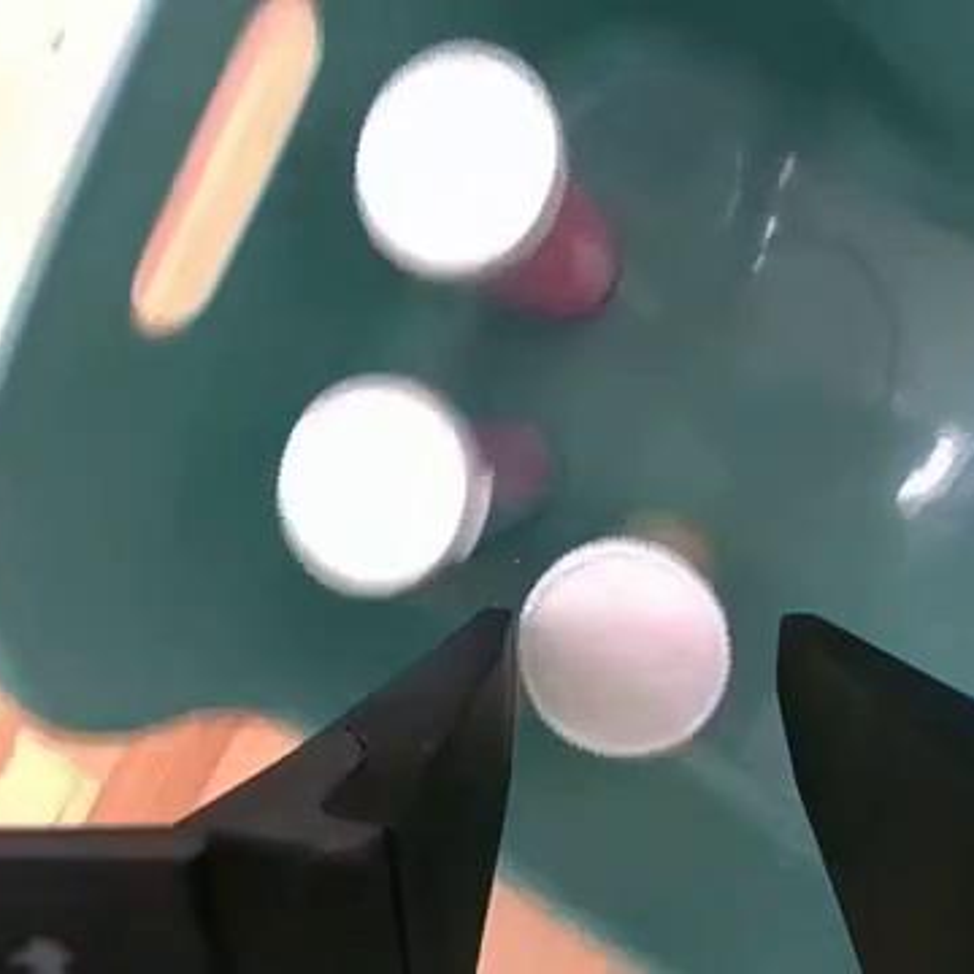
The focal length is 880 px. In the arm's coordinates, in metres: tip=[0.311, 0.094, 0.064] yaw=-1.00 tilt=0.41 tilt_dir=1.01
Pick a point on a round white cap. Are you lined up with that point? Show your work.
Round white cap: pixel (626, 637)
Spot straight below the gripper: (651, 647)
Offset right in the image ≈ -0.003 m
Offset up in the image ≈ 0.002 m
Image right, in the arm's axes = (cos(yaw), sin(yaw)) = (cos(-1.00), sin(-1.00)) = (0.540, -0.841)
Image up, in the arm's axes = (-sin(yaw), cos(yaw)) = (0.841, 0.540)
Move = offset right × image right + offset up × image up = -0.003 × (0.540, -0.841) + 0.002 × (0.841, 0.540) = (0.000, 0.004) m
Goal = tip + move = (0.311, 0.094) + (0.000, 0.004) = (0.311, 0.098) m
Length of the move = √(0.000² + 0.004²) = 0.004 m
Lined up (within 0.02 m)? 0.004 < 0.02, so yes
